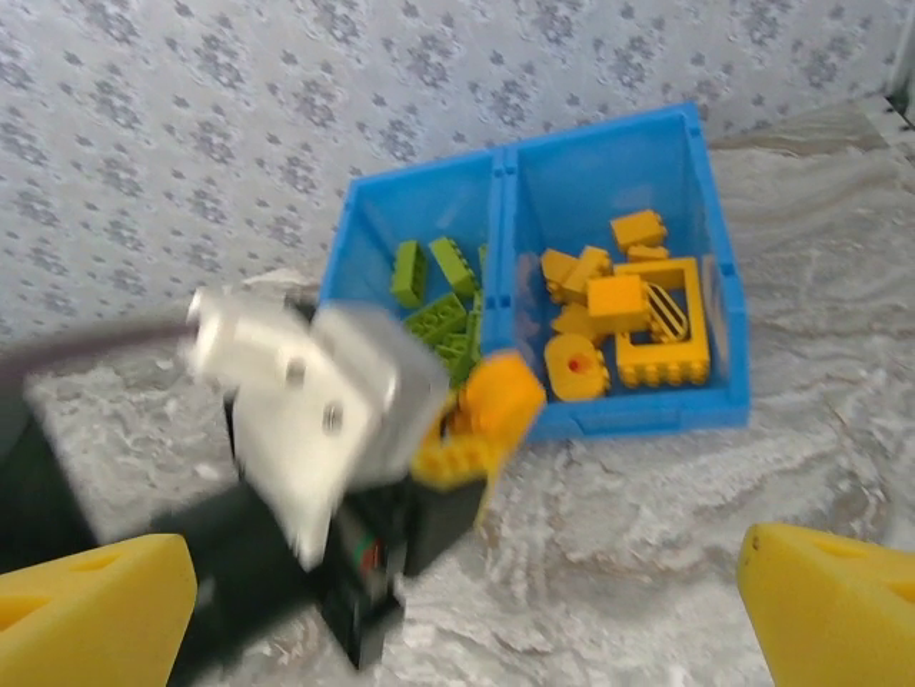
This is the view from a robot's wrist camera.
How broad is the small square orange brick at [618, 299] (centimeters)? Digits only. 4.3
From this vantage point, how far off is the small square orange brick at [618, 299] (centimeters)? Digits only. 40.9
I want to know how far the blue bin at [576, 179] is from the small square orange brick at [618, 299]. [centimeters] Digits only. 13.7
